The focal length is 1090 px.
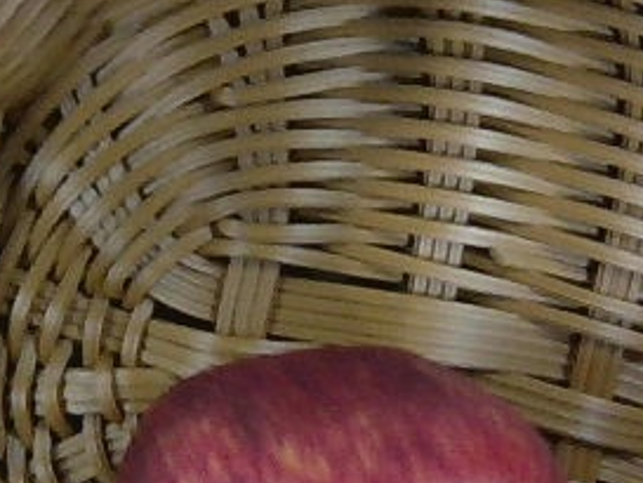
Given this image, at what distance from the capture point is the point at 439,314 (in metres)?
0.186

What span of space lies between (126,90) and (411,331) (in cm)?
6.2

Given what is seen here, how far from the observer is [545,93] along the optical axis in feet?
0.595

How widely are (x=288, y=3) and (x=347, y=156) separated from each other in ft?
0.087

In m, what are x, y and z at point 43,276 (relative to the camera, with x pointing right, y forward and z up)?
(-0.046, 0.180, -0.006)

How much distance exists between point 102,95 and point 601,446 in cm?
10.6

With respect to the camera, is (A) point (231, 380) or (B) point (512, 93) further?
(B) point (512, 93)

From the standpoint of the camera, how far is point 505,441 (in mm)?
144

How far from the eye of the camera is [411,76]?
180 millimetres

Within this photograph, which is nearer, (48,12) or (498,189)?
(48,12)

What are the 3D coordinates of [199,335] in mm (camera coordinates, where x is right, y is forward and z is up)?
(-21, 184, -16)

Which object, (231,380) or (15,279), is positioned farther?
(15,279)

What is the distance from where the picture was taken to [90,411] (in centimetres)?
18.6

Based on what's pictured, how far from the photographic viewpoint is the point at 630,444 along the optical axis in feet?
0.639

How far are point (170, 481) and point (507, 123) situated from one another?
84 millimetres

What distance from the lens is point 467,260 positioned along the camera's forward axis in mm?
189

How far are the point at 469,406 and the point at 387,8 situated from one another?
6.7 centimetres

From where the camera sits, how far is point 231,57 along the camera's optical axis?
6.81 inches

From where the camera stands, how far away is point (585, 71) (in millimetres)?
182

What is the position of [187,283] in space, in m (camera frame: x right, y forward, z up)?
(-0.023, 0.182, -0.007)
